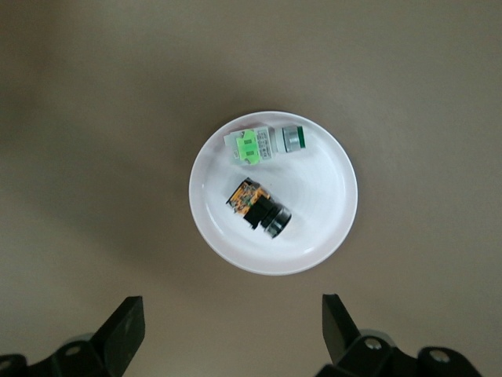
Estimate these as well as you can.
Q: How far does the hand need to go straight ahead to be even with the plate at (311, 180) in cm? Digits only.
A: 17.6
Q: By how much, and which way, is the plate at (311, 180) off to the side of the gripper in cm? Digits only. Use signs: + is right.
A: +7.6
Q: As seen by the hand camera, should the hand move up or down to line up on the plate at (311, 180)?
A: up
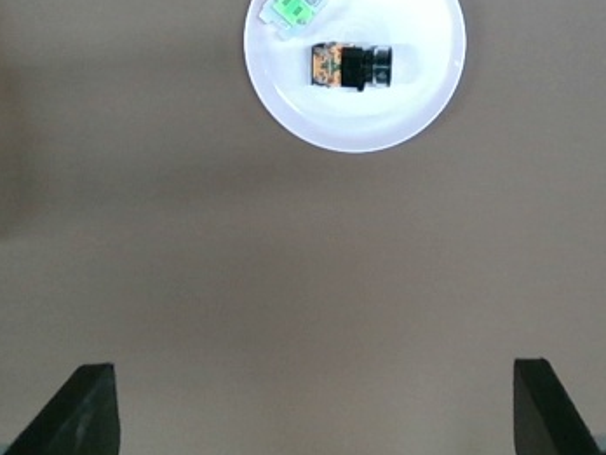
Q: How far does the hand need to go straight ahead to be even with the plate at (396, 2) in cm? Digits only.
A: 41.6
Q: By how much, and which way, is the plate at (396, 2) off to the side of the gripper in cm? Digits only. Use signs: + is right.
A: +4.5
Q: As seen by the hand camera, should the hand move up or down to line up on the plate at (396, 2)?
A: up
